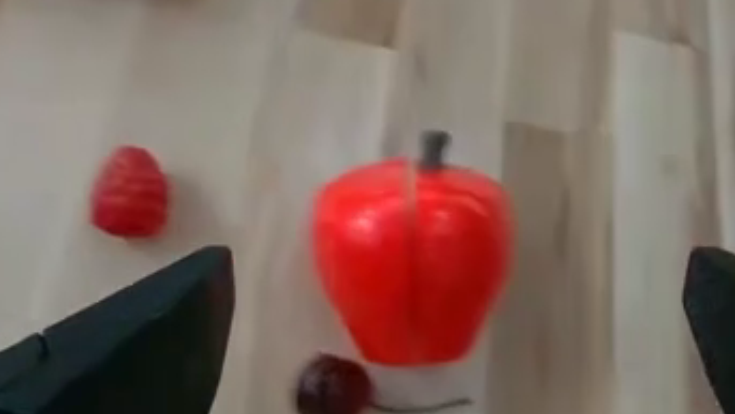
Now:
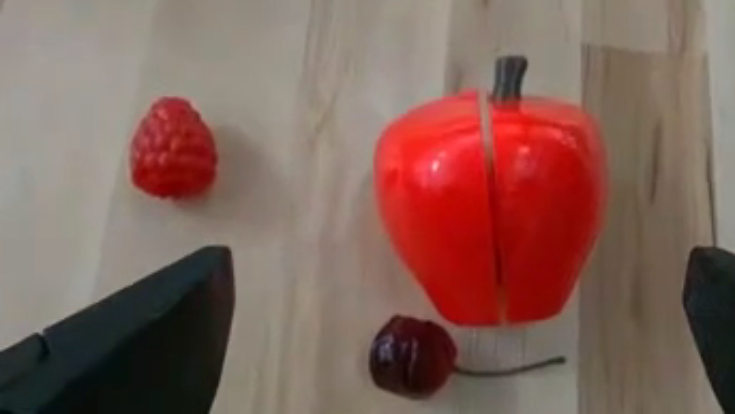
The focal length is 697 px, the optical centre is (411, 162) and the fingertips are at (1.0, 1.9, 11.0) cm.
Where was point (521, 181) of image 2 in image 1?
[438, 242]
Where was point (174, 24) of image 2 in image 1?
[141, 77]
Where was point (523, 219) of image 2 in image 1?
[438, 275]
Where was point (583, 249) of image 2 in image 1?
[490, 304]
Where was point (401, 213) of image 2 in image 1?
[333, 262]
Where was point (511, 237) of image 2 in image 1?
[427, 289]
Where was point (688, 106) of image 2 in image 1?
[594, 178]
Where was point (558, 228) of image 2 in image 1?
[467, 285]
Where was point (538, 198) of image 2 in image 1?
[452, 257]
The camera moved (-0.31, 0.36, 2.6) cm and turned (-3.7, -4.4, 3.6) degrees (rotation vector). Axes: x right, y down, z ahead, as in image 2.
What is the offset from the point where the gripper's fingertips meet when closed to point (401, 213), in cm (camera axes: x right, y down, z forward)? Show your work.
Same point in image 1: (333, 262)
Lens distortion: small
With the camera's turn undone = (333, 262) rotated by (3.7, 4.4, -3.6) degrees = (392, 219)
Parallax in x = 392 − 401 = -9 px, too small to triangulate
Depth ≈ 16.4 cm
Right of the camera = (x − centre x) × depth / focal length = (401 − 411) × 16.4 / 697 = -0.2 cm
Down from the camera = (y − centre y) × depth / focal length = (213 − 162) × 16.4 / 697 = 1.2 cm
From the fingertips = (right, down, depth) − fingertips = (-0.2, 1.2, 16.4) − (1.0, 1.9, 11.0) = (-1.2, -0.7, 5.4) cm
Between the fingers? no
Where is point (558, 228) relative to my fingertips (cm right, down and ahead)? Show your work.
Same point in image 1: (467, 285)
Lens distortion: small
With the camera's turn undone = (467, 285) rotated by (3.7, 4.4, -3.6) degrees = (527, 235)
Parallax in x = 527 − 558 = -31 px
Pixels from centre = 527 − 411 = 116 px
Depth = (focal length × move right − pixels from centre × move ahead) / parallax = (697 × (-0.31) − 116 × 2.6) / (-31) = (-216.07 − 301.6) / (-31) = -517.67 / (-31) = 16.7 cm
Right of the camera = (x − centre x) × depth / focal length = (558 − 411) × 16.7 / 697 = 3.5 cm
Down from the camera = (y − centre y) × depth / focal length = (228 − 162) × 16.7 / 697 = 1.6 cm
From the fingertips = (right, down, depth) − fingertips = (3.5, 1.6, 16.7) − (1.0, 1.9, 11.0) = (2.5, -0.3, 5.7) cm
Between the fingers? no
